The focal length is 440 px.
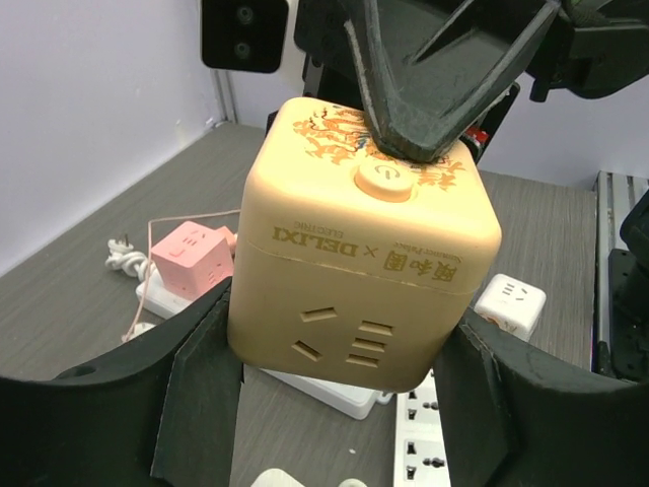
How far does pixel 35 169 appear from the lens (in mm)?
629

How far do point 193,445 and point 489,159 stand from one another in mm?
773

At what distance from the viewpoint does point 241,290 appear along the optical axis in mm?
105

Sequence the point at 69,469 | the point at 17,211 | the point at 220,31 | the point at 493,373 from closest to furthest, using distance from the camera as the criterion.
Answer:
the point at 69,469
the point at 493,373
the point at 220,31
the point at 17,211

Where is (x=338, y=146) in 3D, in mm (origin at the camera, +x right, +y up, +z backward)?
(3, 23, -104)

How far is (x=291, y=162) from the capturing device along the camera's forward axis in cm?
9.4

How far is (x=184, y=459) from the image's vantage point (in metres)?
0.086

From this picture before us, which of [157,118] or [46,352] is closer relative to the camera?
[46,352]

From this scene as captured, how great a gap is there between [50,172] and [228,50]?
54.6 centimetres

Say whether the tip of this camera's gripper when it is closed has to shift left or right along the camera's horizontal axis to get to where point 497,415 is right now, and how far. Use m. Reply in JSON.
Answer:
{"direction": "right", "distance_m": 0.027}

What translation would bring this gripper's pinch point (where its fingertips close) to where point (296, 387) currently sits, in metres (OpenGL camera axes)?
(-0.033, -0.122, -0.282)

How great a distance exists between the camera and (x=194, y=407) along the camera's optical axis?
0.300 ft

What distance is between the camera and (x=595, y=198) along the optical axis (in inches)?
25.37

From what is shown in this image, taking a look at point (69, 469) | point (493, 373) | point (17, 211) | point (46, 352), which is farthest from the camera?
point (17, 211)

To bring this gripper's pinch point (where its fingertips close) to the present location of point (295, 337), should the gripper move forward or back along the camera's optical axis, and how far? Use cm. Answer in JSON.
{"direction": "back", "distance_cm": 4.0}

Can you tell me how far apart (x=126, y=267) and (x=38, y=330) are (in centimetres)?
11.5

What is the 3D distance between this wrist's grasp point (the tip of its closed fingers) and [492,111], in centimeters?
9.8

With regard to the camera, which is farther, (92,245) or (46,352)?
(92,245)

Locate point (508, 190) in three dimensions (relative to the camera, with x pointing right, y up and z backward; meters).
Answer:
(0.291, 0.084, -0.674)

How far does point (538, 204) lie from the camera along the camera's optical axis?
638 mm

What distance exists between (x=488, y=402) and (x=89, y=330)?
52.4 centimetres

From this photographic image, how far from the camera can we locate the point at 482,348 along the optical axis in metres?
0.091

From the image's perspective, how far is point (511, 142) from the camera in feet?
2.394

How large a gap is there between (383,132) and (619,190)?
70.6 centimetres

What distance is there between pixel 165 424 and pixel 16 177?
0.664 meters

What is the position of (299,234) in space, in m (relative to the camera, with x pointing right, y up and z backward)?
(-0.005, 0.002, -0.092)

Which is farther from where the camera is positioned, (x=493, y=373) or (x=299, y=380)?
(x=299, y=380)
